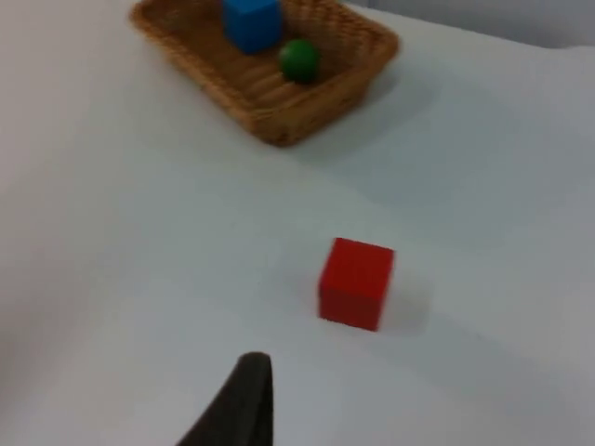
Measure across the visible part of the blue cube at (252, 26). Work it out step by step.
Real span ≈ 6.8 cm
Opposite edges: (224, 26), (282, 26)
Span in the image = 282 - 224 = 58 px
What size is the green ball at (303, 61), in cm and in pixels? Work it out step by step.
Real span ≈ 4.3 cm
Opposite edges: (279, 61), (319, 61)
Span in the image = 319 - 279 = 40 px
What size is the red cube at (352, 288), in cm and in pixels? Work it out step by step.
Real span ≈ 6.6 cm
Opposite edges: (344, 323), (363, 242)
Span in the image = √((363 - 344)² + (323 - 242)²) = 83 px
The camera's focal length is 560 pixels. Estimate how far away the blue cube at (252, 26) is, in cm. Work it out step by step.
Distance = focal length · real span / span in the image = 560 · 6.8 / 58 = 65.7 cm
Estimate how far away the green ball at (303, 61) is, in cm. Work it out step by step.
Distance = focal length · real span / span in the image = 560 · 4.3 / 40 = 60.2 cm
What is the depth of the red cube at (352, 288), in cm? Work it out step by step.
Distance = focal length · real span / span in the image = 560 · 6.6 / 83 = 44.5 cm
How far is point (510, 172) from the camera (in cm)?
55.7
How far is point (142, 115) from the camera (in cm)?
63.4
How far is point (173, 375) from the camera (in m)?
0.43
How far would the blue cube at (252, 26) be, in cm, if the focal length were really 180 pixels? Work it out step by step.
Distance = focal length · real span / span in the image = 180 · 6.8 / 58 = 21.1 cm
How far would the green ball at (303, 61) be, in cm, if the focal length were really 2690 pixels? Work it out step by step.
Distance = focal length · real span / span in the image = 2690 · 4.3 / 40 = 289.2 cm
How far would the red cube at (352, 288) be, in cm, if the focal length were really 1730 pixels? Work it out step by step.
Distance = focal length · real span / span in the image = 1730 · 6.6 / 83 = 137.6 cm
